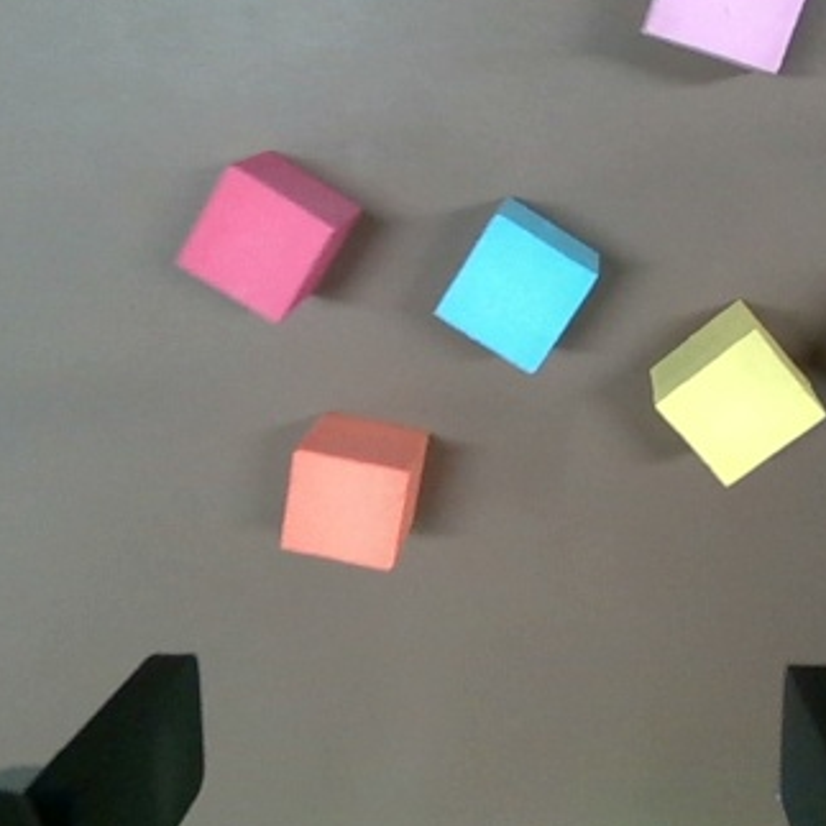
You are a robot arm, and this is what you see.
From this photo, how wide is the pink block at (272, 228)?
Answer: approximately 65 millimeters
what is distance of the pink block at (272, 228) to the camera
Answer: approximately 488 millimeters
